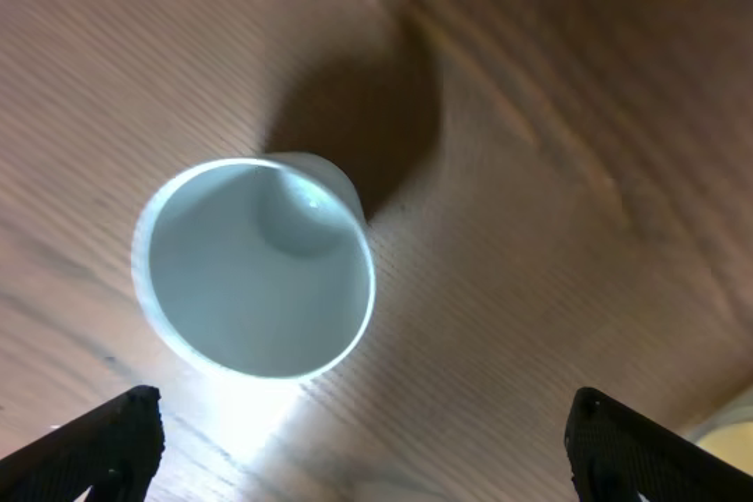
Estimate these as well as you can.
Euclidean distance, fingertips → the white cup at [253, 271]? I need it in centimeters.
12.2
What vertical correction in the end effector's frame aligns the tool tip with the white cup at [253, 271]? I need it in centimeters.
2.5 down
